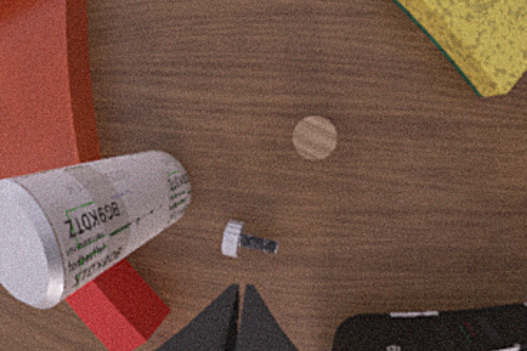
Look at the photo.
* **move to the tray seen at (x=22, y=85) in tool frame (millimetres):** left by 215, up by 95, forward by 132
* **forward reach from fingertips to the sponge seen at (x=469, y=9) (millimetres):** 50
* **fingertip-to-bin seen at (x=443, y=344) distance (millimetres):** 143
* **tool tip to the cylinder seen at (x=314, y=138) (millimetres):** 86
* **the block seen at (x=119, y=308) observed depth (millimetres):** 190
